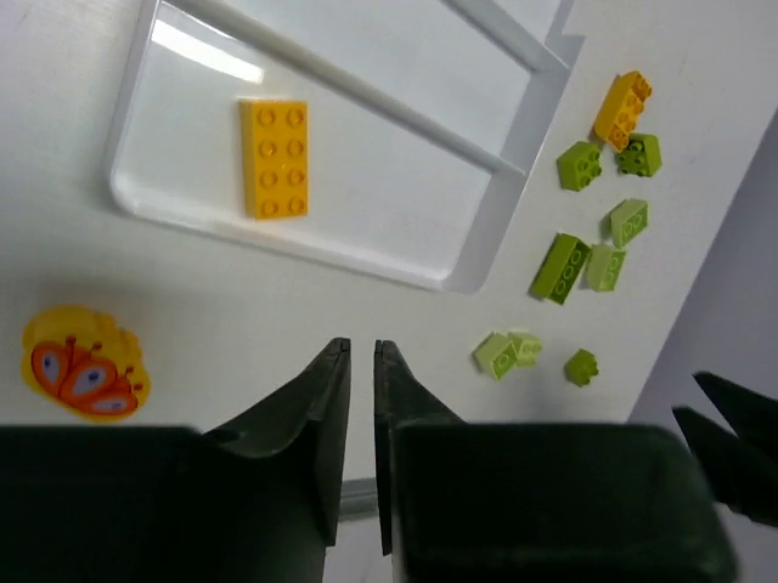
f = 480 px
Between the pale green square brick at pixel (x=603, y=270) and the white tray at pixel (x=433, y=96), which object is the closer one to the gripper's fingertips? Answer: The white tray.
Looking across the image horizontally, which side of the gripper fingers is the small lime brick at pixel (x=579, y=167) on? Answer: Right.
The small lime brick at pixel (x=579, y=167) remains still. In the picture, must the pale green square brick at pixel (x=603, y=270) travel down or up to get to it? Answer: Up.
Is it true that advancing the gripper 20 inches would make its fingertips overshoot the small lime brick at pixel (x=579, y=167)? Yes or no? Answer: Yes.
